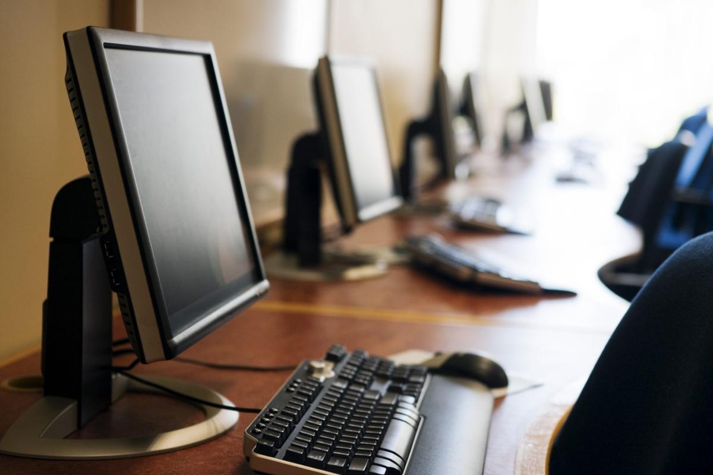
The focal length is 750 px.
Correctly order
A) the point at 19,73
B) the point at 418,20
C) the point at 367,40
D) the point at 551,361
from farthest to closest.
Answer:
1. the point at 418,20
2. the point at 367,40
3. the point at 551,361
4. the point at 19,73

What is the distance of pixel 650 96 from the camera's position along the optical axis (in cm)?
800

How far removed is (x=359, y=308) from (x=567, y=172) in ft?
8.38

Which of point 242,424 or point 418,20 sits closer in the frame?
point 242,424

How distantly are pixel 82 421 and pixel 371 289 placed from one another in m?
0.84

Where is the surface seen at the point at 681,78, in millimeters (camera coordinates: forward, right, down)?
(7883, 3414, -1671)

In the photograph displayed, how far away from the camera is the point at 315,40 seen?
2229 millimetres

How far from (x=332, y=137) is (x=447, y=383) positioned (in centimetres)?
69

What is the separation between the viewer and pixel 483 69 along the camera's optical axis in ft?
21.2

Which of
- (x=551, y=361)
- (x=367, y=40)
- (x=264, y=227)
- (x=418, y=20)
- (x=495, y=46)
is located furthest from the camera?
(x=495, y=46)

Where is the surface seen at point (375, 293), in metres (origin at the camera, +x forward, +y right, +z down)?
(1.62, 0.04, 0.12)

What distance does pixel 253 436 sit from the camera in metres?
0.78

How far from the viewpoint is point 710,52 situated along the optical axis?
25.3 ft

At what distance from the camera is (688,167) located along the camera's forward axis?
4113mm

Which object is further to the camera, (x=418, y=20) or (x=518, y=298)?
(x=418, y=20)

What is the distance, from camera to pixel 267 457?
760 millimetres

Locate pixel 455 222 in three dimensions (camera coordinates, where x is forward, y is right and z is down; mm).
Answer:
(2404, 317, -49)

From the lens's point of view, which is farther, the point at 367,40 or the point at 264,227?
the point at 367,40

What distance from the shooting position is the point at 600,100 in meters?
8.18

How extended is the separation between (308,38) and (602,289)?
1.09 metres

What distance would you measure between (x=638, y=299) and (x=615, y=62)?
7682 millimetres

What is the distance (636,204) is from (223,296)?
1.93 meters

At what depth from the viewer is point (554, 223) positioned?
8.41 feet
